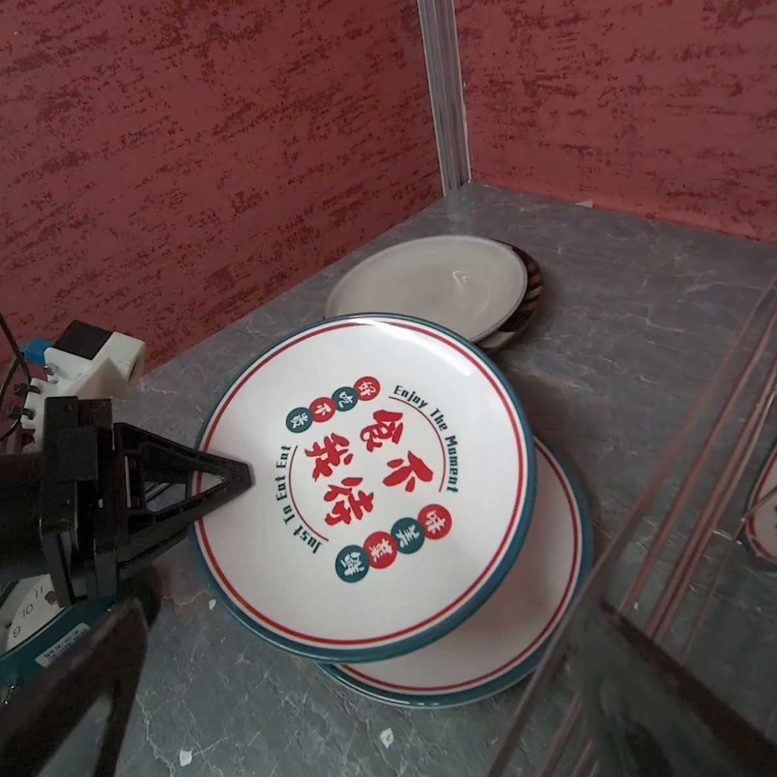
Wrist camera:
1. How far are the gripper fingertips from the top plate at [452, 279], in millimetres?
423 millimetres
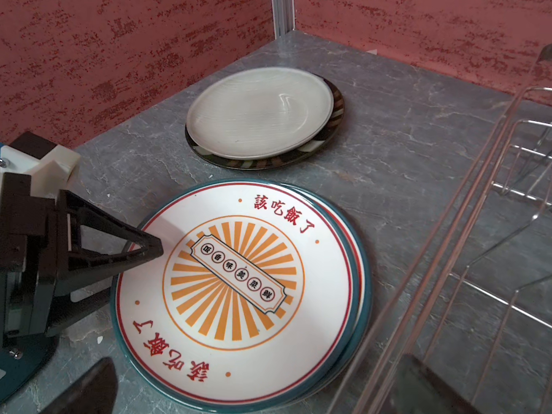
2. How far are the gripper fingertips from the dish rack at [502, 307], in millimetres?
240 millimetres
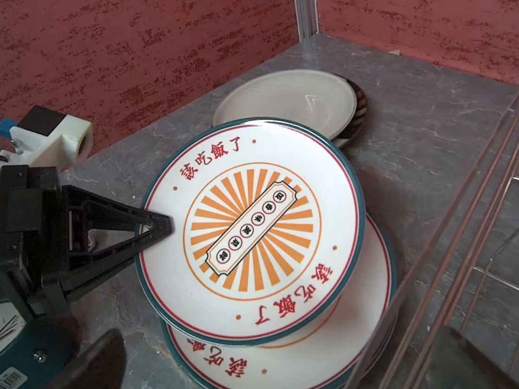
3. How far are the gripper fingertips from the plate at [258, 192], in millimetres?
178 millimetres
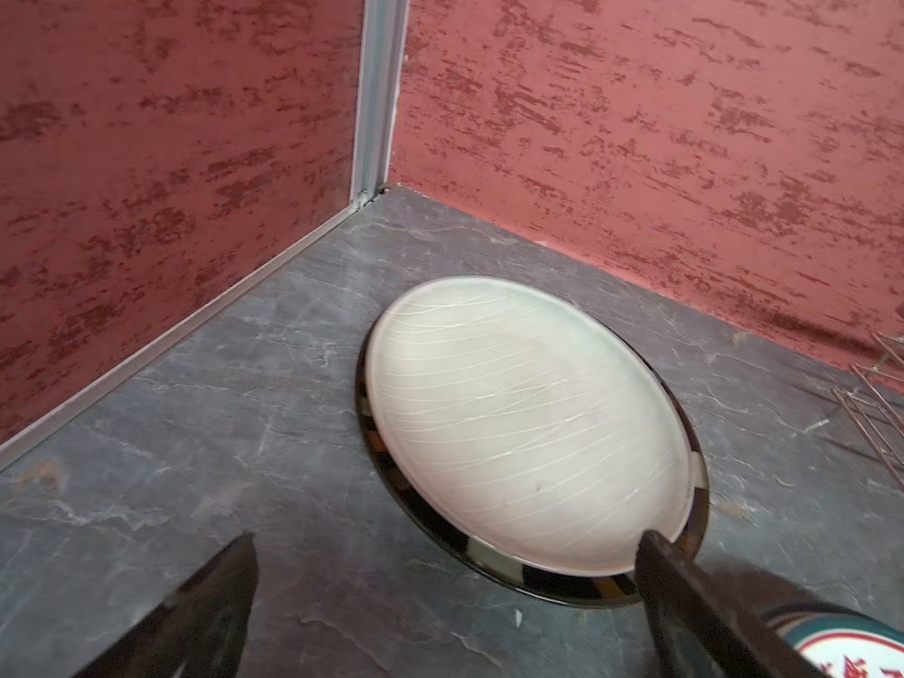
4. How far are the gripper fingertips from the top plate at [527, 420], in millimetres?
152 millimetres
